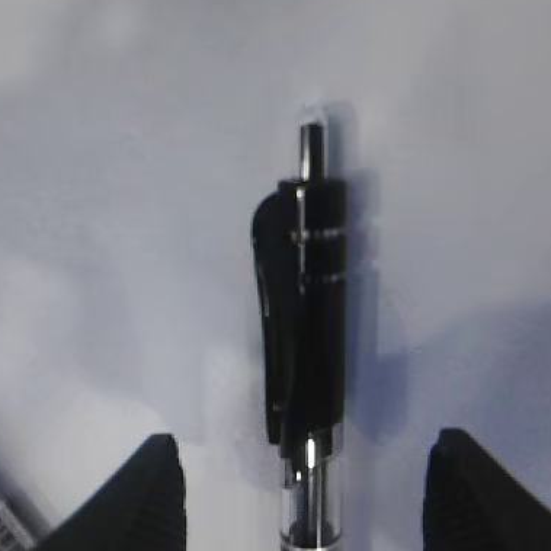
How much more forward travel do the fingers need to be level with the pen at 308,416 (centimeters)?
About 0.5cm.
